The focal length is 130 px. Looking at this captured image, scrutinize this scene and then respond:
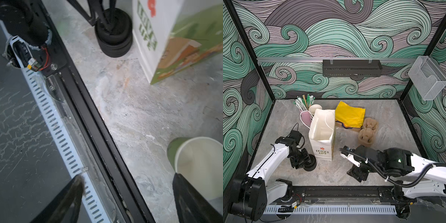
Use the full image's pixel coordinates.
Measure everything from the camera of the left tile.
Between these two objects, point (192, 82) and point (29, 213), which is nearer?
point (192, 82)

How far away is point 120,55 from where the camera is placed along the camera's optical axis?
32.4 cm

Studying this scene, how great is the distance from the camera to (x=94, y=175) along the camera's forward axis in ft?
1.024

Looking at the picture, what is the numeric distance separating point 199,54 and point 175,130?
0.163m

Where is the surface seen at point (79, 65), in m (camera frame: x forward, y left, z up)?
(0.343, 0.082, 0.115)

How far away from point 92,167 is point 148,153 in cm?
14.0

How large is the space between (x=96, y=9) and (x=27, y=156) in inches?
13.69

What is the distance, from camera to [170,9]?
0.399ft

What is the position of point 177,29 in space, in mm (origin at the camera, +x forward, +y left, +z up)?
(133, -75, 86)

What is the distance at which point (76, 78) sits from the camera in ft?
1.125

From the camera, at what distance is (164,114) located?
301mm

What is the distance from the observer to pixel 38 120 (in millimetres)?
346

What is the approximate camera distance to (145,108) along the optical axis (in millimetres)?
309

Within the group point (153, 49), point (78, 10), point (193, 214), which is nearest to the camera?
point (193, 214)

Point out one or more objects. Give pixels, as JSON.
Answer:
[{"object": "green paper cup", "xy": [203, 166]}]

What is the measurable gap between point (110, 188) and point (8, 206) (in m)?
0.256

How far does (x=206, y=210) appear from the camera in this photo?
0.062 m

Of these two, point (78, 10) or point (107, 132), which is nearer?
point (78, 10)
